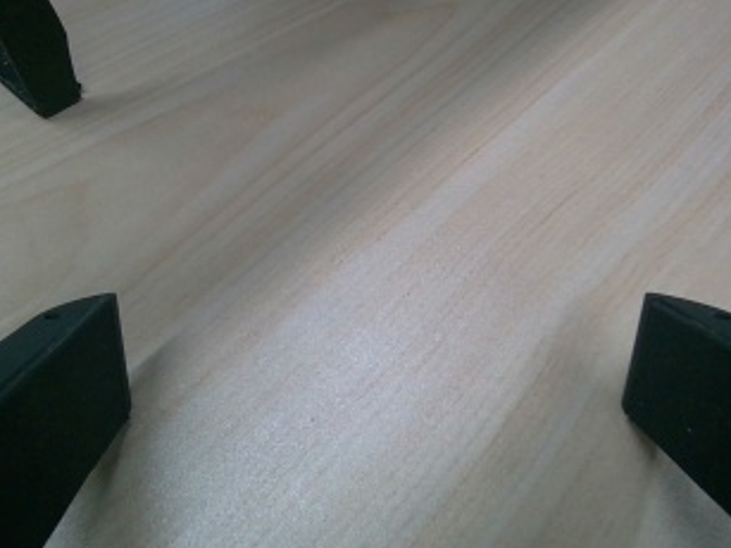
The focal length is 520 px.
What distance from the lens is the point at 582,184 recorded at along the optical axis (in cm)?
18.9

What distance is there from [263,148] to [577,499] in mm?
147

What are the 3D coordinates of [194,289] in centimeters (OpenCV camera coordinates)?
(-5.2, 0.5, 15.2)

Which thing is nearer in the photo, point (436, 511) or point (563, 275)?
point (436, 511)

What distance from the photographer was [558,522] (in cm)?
12.3

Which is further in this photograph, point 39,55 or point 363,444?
point 39,55

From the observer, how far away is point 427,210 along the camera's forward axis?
0.18 m

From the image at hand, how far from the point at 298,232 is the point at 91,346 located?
0.09 m

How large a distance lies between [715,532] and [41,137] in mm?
240

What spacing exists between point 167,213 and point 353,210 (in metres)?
0.06

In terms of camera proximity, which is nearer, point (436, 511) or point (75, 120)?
point (436, 511)

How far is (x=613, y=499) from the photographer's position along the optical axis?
0.13 metres

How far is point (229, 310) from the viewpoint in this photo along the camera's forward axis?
0.488ft

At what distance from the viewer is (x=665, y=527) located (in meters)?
0.12

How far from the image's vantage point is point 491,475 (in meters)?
0.13

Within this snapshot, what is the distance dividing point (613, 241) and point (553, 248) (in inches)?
0.81

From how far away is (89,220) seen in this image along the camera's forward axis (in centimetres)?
16.5

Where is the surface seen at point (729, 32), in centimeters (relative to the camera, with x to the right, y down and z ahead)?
(16.8, -11.2, 25.4)

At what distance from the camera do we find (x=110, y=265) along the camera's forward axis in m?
0.15

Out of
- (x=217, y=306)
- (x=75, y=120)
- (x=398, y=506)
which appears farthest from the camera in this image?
(x=75, y=120)

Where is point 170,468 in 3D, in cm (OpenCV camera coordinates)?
(-4.8, 4.8, 12.2)

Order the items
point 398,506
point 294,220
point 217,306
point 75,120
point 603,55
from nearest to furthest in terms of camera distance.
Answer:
1. point 398,506
2. point 217,306
3. point 294,220
4. point 75,120
5. point 603,55

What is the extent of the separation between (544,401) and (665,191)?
98 millimetres
